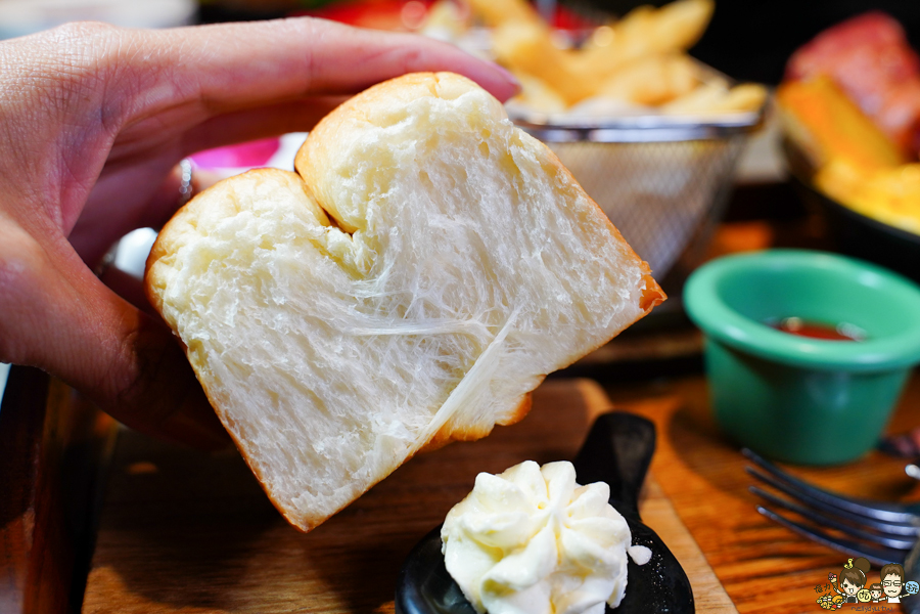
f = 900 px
Comparing how far the white bread slice and pixel (843, 273) are from the camera, the farther is pixel (843, 273).
In terms of distance to the camera, between the wire mesh basket located at (654, 175) and pixel (24, 296) the larger belongs to the wire mesh basket located at (654, 175).
Looking through the camera, pixel (339, 486) is about 215 millimeters away.
The camera depth at pixel (242, 212) is 206 millimeters.
Going straight from the wire mesh basket located at (654, 175) to the white bread slice located at (387, 290) covers 172 millimeters.
